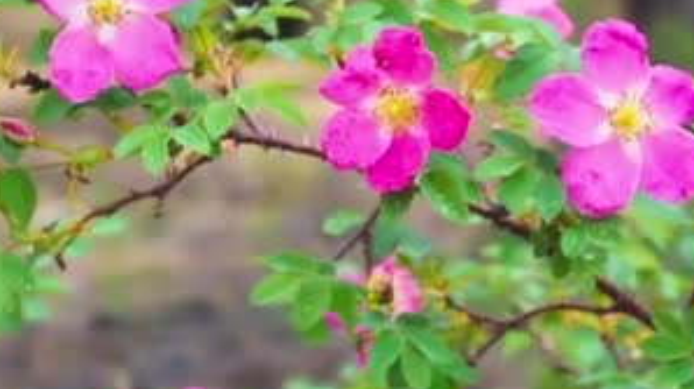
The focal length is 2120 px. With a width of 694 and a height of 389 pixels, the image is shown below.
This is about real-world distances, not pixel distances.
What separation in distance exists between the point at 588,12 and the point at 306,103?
14.5 feet

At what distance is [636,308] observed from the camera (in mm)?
2115

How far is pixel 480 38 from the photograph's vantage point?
6.68ft

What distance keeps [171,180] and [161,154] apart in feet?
0.47

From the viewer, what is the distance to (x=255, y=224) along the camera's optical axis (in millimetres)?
7361

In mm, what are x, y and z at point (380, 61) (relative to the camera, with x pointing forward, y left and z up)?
(1836, -29, 115)

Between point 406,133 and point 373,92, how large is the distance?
5cm

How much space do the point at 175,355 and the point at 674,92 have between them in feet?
12.3

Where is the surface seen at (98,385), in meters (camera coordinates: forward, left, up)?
(5.30, 0.62, -0.47)

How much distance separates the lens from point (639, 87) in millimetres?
1868

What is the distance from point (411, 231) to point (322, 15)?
0.25 meters

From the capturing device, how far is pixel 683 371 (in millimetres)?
2020

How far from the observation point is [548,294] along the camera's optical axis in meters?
2.48

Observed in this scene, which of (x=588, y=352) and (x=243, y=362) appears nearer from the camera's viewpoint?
(x=588, y=352)

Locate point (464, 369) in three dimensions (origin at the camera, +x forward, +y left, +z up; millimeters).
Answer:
(2009, -111, -164)

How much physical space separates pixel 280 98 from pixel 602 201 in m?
0.30

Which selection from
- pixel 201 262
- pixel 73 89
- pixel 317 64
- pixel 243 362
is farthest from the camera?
pixel 201 262

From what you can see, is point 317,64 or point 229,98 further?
point 317,64

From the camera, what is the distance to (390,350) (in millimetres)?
1968

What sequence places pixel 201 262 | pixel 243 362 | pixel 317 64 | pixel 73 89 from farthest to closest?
1. pixel 201 262
2. pixel 243 362
3. pixel 317 64
4. pixel 73 89

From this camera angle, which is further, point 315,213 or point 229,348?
point 315,213

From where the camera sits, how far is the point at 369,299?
202cm

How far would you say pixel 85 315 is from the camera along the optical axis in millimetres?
6075
